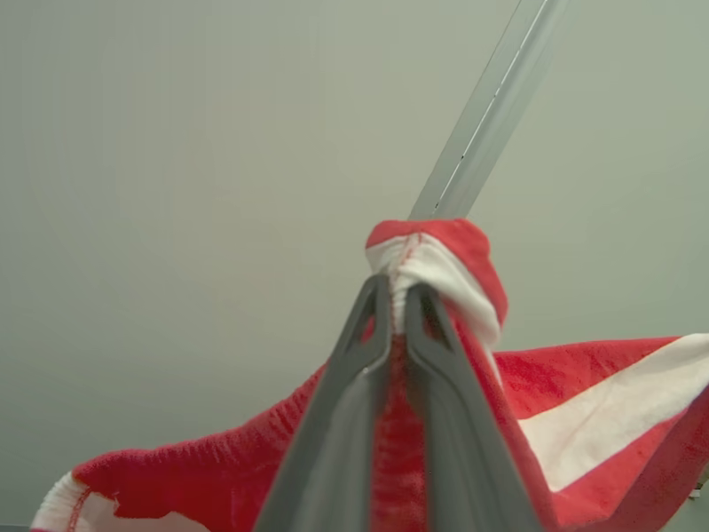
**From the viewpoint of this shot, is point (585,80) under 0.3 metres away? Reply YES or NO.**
NO

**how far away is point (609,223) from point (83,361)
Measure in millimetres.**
692

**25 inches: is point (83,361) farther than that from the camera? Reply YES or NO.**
NO

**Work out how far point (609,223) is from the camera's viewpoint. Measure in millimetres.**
609

